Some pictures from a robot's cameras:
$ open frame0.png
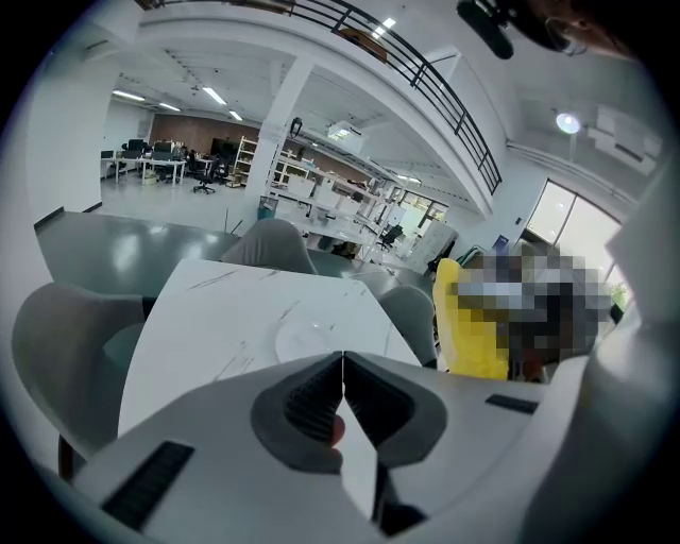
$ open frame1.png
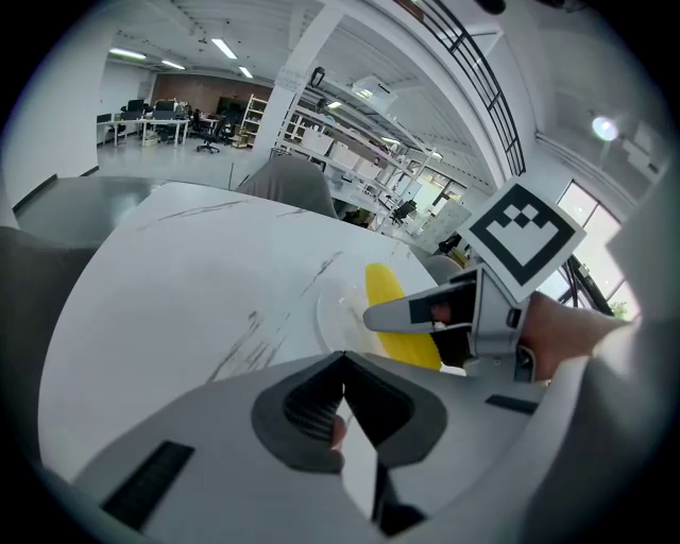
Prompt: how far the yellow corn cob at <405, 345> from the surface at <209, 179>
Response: roughly 3.36 meters

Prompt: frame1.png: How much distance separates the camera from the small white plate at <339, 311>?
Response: 0.20 meters.

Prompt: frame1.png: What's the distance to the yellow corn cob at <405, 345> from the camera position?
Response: Depth: 0.14 meters.

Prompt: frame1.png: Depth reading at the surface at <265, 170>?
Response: Estimated at 0.54 meters.

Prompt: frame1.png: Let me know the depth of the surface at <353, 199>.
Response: The depth is 2.38 meters.

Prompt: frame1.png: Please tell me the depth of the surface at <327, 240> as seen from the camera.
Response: It's roughly 0.32 meters from the lens.

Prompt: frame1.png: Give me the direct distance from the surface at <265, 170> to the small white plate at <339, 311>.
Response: Somewhere around 0.64 meters.

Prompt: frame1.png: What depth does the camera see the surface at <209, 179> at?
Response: Its depth is about 2.02 meters.

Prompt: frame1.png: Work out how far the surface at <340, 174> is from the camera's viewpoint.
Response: Close to 2.05 meters.

